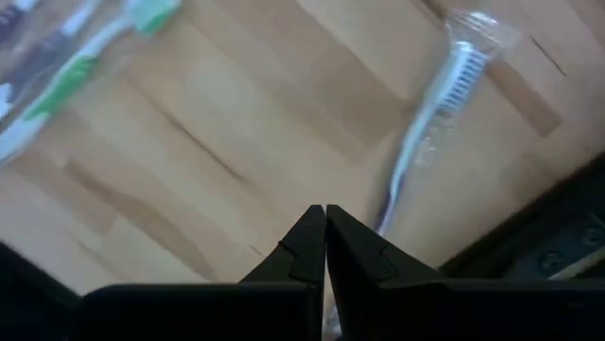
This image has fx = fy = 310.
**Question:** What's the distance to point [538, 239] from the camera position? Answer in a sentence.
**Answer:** The depth is 150 mm.

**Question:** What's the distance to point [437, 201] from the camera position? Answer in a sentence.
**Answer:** The depth is 168 mm.

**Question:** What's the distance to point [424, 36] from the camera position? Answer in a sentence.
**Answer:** The depth is 141 mm.

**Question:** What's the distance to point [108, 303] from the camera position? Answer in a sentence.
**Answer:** The depth is 36 mm.

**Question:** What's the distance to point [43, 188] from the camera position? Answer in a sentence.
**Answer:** The depth is 213 mm.

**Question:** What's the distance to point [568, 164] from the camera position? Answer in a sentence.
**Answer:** The depth is 150 mm.

